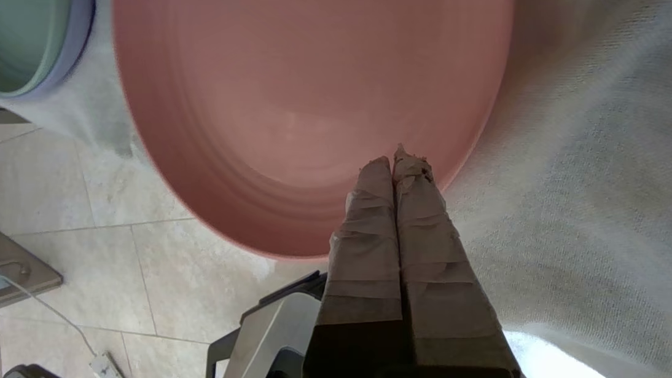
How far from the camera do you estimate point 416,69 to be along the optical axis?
0.152 metres

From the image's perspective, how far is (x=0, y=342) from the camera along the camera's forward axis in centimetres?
175.1

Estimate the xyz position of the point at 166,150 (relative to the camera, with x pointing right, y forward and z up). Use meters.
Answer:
(-0.090, 0.216, 0.020)

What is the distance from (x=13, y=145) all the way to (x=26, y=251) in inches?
15.08

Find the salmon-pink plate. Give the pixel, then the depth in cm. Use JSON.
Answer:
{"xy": [308, 88], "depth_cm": 18.2}

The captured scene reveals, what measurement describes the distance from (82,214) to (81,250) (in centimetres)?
12.9

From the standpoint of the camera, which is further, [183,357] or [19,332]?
[19,332]

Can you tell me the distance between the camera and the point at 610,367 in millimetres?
155

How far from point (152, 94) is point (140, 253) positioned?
41.63 inches

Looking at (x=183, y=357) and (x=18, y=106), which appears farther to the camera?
(x=183, y=357)

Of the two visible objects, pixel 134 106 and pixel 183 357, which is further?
pixel 183 357

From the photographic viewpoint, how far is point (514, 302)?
162 mm

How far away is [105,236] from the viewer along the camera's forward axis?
1230 mm

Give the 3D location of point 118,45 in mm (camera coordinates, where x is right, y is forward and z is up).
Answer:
(-113, 212, 74)

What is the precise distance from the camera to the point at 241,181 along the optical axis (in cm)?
21.1

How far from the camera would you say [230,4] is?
0.197 meters

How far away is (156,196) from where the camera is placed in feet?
3.493

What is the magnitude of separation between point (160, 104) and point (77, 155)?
1220 millimetres
